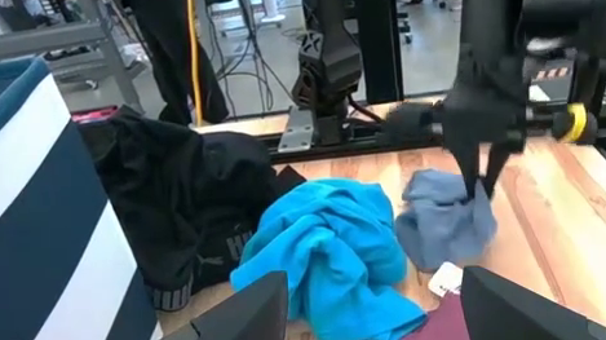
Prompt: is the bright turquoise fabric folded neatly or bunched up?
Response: it's bunched up in a loose heap.

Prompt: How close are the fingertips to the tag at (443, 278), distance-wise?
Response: 0.317m

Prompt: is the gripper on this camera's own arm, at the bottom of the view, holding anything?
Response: no, it doesn't look like it

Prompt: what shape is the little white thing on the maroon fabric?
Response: it's roughly square with rounded corners.

